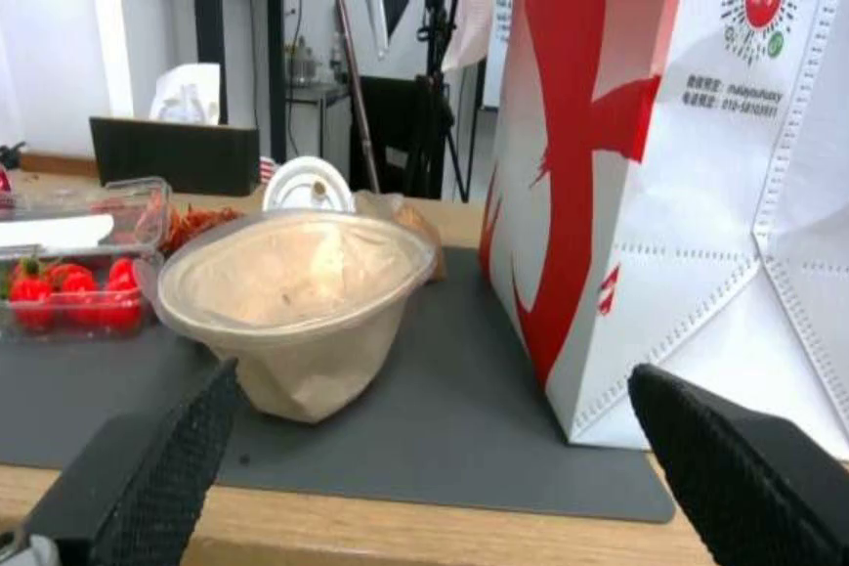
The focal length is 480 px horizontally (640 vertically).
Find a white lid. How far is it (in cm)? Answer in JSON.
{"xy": [308, 182], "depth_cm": 44.6}
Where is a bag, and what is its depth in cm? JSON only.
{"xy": [672, 203], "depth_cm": 23.9}
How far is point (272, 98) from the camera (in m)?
1.386
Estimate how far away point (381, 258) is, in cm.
37.9
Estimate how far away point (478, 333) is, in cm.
40.5
